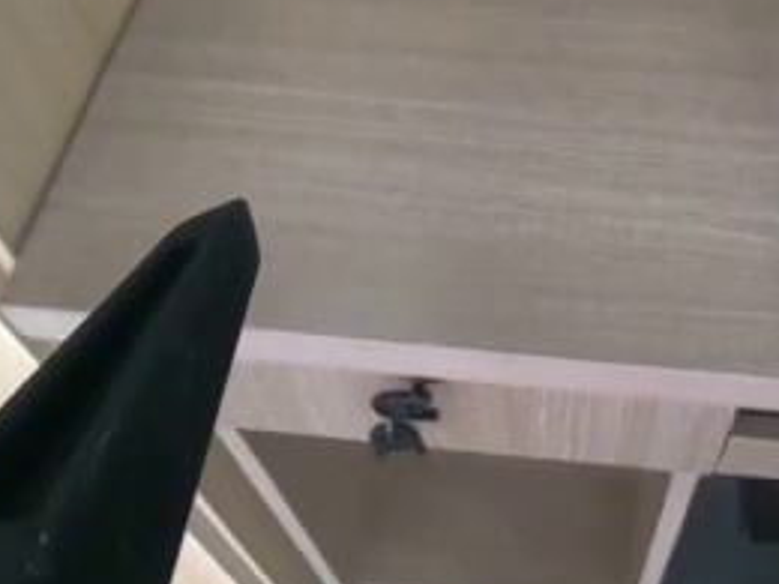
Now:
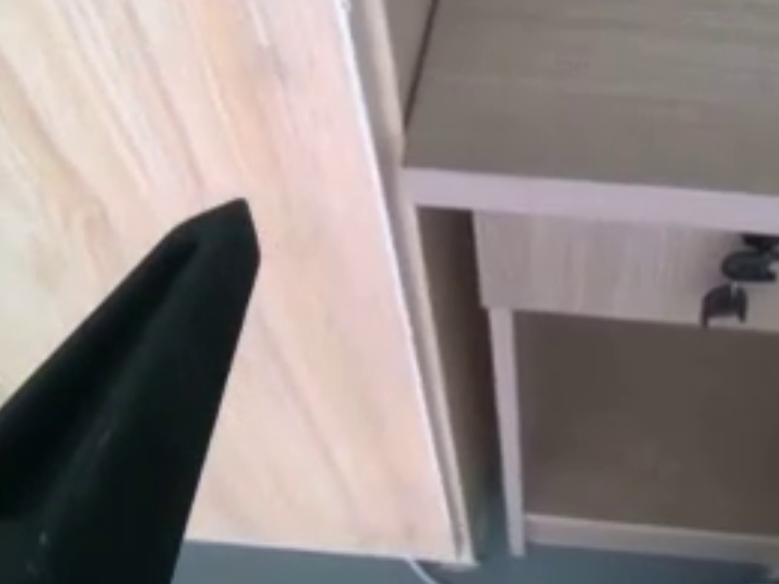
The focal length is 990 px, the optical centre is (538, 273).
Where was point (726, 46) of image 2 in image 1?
[388, 160]
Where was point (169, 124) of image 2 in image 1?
out of view
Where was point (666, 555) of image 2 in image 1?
out of view
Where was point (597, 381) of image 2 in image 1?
hidden
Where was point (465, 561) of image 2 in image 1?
out of view
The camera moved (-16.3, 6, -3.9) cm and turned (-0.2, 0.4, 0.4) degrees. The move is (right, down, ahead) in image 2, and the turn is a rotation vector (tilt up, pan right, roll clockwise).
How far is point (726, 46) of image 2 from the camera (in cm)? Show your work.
Same point in image 1: (388, 160)
Lens distortion: small
With the camera's turn undone = (388, 160) rotated by (0.2, -0.4, -0.4) degrees = (380, 157)
Shift in x = 380 - 726 = -346 px
Pixels from centre = 380 - 538 = -158 px
Depth = (focal length · move right - pixels from centre · move ahead) / shift = (990 · (-16.3) - (-158) · (-3.9)) / (-346) = (-16137 - 616.2) / (-346) = -16753.2 / (-346) = 48.4 cm
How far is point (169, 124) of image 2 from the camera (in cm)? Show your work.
Same point in image 1: out of view, so can't triangulate
Depth ≈ 43.5 cm
